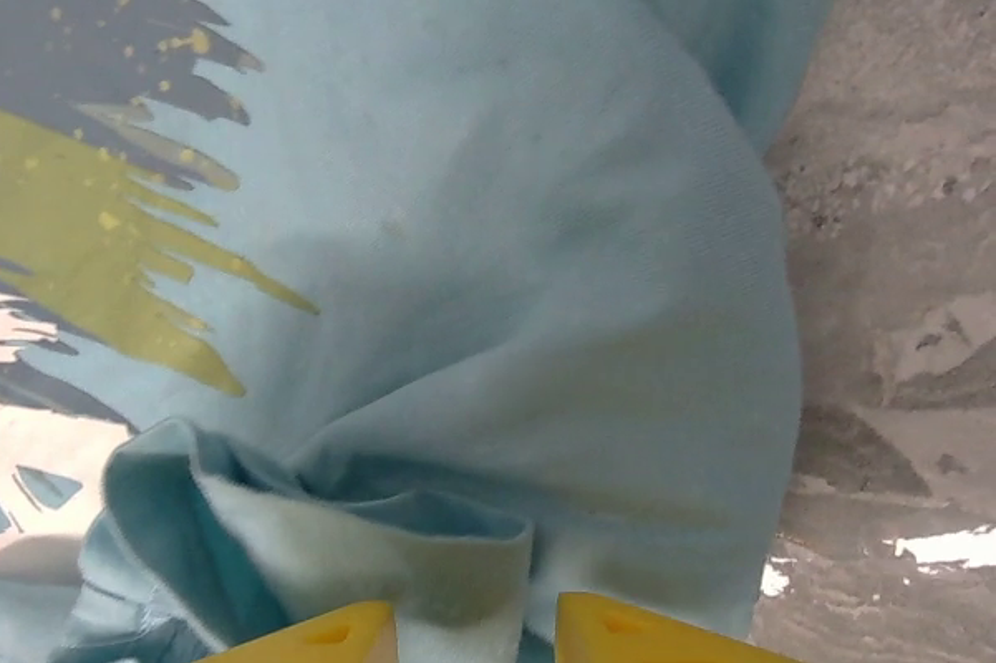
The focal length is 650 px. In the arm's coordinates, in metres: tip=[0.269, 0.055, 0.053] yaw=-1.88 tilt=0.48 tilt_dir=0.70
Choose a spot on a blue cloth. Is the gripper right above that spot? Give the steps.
Blue cloth: pixel (537, 396)
Going straight down, the gripper lands at: (482, 617)
Offset right in the picture ≈ 0.005 m
Offset up in the picture ≈ 0.031 m
Picture right, in the arm's axes = (cos(yaw), sin(yaw)) = (cos(-1.88), sin(-1.88)) = (-0.304, -0.953)
Picture up, in the arm's axes = (-sin(yaw), cos(yaw)) = (0.953, -0.304)
Move = offset right × picture right + offset up × picture up = 0.005 × (-0.304, -0.953) + 0.031 × (0.953, -0.304) = (0.028, -0.014) m
Goal = tip + move = (0.269, 0.055) + (0.028, -0.014) = (0.297, 0.041) m
Distance to move = √(0.028² + (-0.014)²) = 0.031 m
Lined up (within 0.02 m)? 0.031 ≥ 0.02, so no
